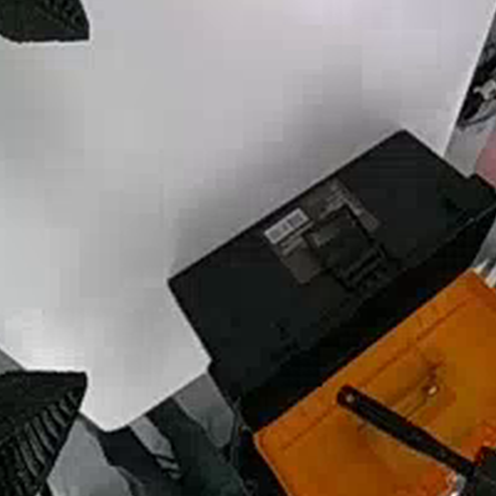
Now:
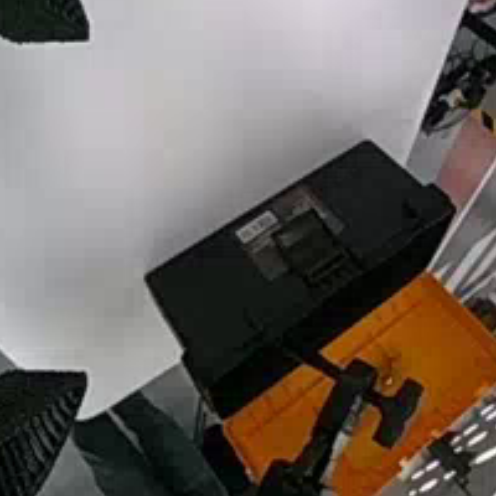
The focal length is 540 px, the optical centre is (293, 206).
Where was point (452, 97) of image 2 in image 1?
[487, 89]
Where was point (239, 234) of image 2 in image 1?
[267, 234]
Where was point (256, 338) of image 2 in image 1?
[288, 347]
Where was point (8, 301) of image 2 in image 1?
[23, 311]
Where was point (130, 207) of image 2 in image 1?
[148, 207]
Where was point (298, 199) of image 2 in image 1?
[330, 195]
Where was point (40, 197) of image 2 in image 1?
[49, 198]
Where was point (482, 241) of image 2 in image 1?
out of view
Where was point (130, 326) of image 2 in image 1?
[155, 333]
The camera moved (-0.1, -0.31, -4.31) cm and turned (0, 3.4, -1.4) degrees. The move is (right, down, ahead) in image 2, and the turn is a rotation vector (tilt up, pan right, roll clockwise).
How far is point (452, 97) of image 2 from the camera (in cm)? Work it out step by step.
Match in image 1: (487, 89)
Lens distortion: small
Without the rotation = (487, 89) rotated by (0, -3.4, 1.4) degrees = (454, 96)
Disparity in x = 454 − 452 = 2 px, too small to triangulate
Depth by eye ≈ 264.0 cm
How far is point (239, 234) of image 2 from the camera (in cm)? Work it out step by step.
Match in image 1: (267, 234)
Lens distortion: small
Without the rotation = (267, 234) rotated by (0, -3.4, 1.4) degrees = (234, 233)
Disparity in x = 234 − 239 = -5 px, too small to triangulate
Depth by eye ≈ 61.6 cm
